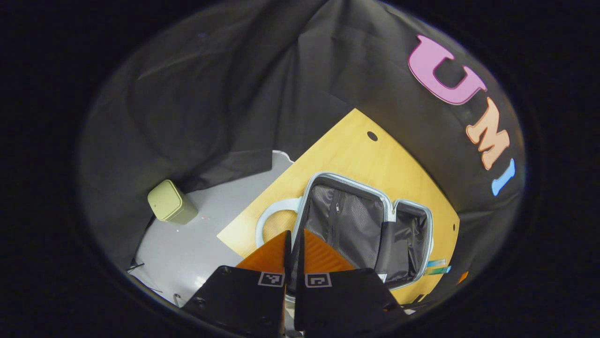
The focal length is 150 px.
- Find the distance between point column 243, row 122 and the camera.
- 25.9 in.
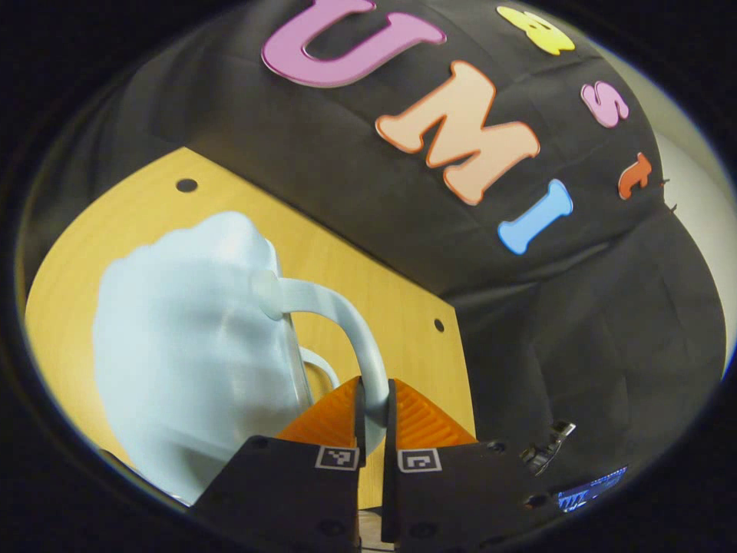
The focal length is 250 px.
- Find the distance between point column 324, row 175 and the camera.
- 20.4 in.
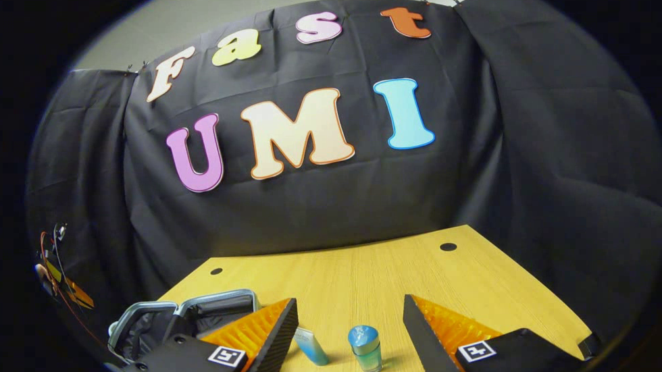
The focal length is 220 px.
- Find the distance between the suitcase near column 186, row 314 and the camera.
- 14.6 in.
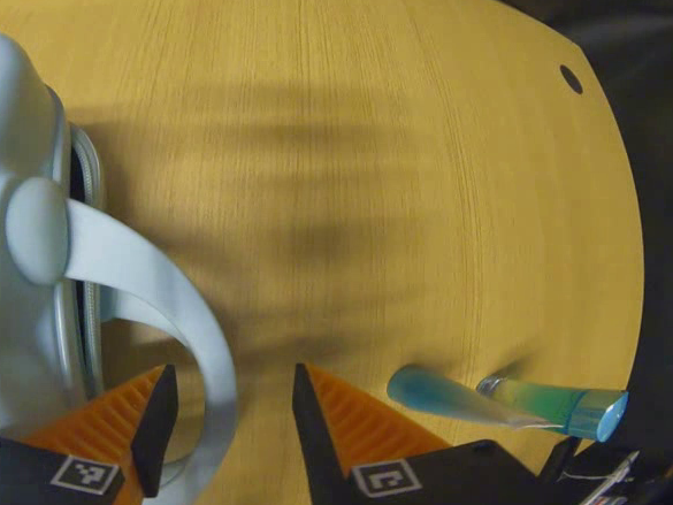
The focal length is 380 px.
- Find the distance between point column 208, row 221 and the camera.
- 8.4 in.
